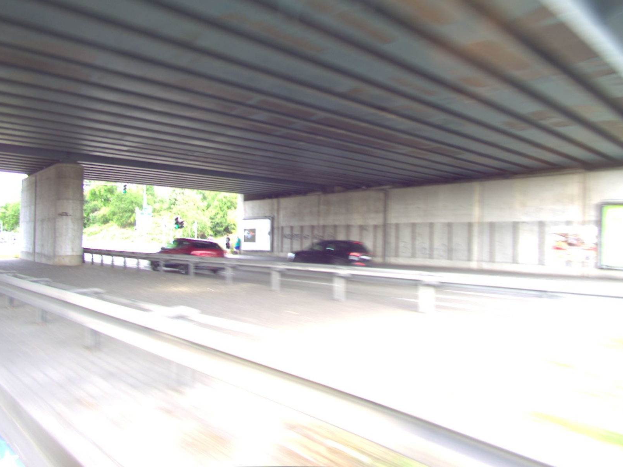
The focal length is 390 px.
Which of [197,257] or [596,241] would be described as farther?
[596,241]

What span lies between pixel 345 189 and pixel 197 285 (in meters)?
18.8

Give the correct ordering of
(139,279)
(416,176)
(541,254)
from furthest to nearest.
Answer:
1. (416,176)
2. (541,254)
3. (139,279)

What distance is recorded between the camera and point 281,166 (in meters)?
19.6

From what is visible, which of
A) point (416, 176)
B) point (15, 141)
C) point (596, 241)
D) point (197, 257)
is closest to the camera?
point (197, 257)

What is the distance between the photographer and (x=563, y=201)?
59.7 feet

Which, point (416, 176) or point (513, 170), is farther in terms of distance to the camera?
point (416, 176)

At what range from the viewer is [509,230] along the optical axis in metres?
19.6

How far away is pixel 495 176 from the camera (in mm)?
21938

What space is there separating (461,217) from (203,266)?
1382 cm

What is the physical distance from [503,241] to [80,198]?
20.7 metres

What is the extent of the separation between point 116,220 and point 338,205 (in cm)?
6352

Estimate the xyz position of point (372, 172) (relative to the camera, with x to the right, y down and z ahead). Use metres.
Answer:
(3.20, -3.14, 20.82)

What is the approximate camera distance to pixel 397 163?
1860 cm

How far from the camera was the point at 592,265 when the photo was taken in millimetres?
17467

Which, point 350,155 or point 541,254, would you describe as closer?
point 350,155

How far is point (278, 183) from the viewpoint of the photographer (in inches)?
1033

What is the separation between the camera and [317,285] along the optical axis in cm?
1342

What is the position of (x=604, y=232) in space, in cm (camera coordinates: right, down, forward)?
(1224, -4, 1712)

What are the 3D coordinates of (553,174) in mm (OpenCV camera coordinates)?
(11261, -2670, 18935)

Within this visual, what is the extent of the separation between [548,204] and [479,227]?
10.4 feet

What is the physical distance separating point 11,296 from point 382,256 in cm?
1436

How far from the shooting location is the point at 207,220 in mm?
68847
